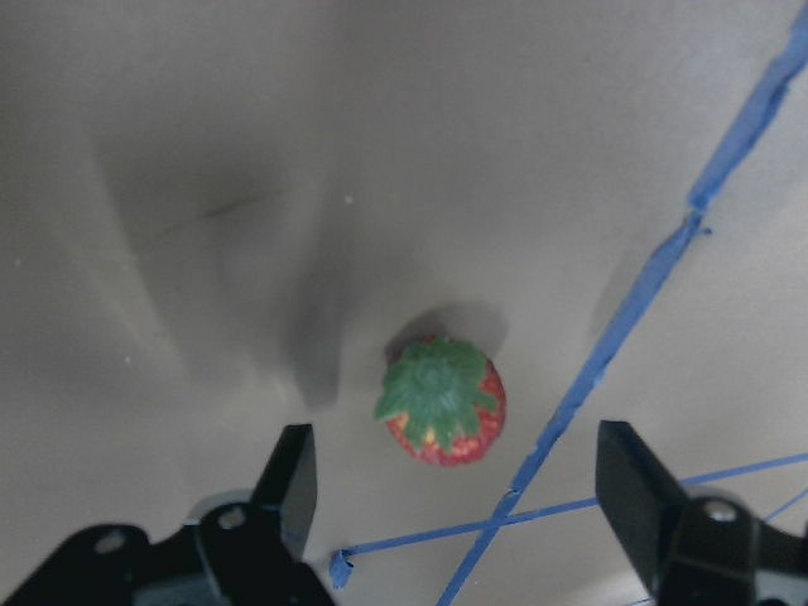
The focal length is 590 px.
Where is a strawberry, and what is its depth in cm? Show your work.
Pixel: (442, 404)
Endpoints: (384, 384), (504, 419)
Apparent size = √((504 − 384)² + (419 − 384)²) = 125 px
Real size ≈ 3.0 cm
Distance = focal length × real size / apparent size = 590 × 3.0 / 125 = 14.2 cm
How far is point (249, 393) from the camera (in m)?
0.148
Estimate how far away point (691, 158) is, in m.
0.130
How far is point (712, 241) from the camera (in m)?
0.154
